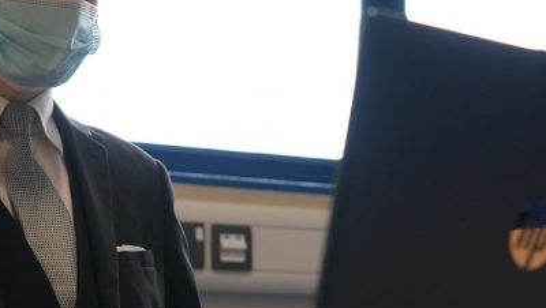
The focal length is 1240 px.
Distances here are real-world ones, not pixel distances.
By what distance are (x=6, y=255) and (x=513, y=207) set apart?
0.97 m

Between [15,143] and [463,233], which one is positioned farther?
[15,143]

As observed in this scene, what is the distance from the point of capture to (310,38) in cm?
309

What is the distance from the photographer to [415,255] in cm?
82

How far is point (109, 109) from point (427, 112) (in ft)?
6.62

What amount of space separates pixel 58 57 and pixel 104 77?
899 millimetres

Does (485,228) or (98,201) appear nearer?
(485,228)

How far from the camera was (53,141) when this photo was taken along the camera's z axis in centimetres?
193

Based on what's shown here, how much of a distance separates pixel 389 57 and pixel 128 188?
1201mm

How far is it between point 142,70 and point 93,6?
0.88m

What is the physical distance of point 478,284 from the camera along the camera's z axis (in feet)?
2.83

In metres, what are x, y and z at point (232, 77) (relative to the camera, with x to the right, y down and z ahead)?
(-0.10, -0.18, 2.97)

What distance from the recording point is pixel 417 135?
826 millimetres

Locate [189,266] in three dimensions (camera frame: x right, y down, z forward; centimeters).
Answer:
(-14, 18, 200)

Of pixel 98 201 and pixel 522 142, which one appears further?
pixel 98 201

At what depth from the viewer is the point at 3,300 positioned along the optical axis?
5.39 feet

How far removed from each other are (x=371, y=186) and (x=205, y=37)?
2.18m

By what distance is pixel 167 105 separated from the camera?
2872 mm

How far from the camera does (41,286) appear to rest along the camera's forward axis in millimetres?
1691

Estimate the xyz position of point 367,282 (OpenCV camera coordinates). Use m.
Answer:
(0.06, 0.08, 0.80)

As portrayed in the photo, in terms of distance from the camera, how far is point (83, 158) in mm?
1924
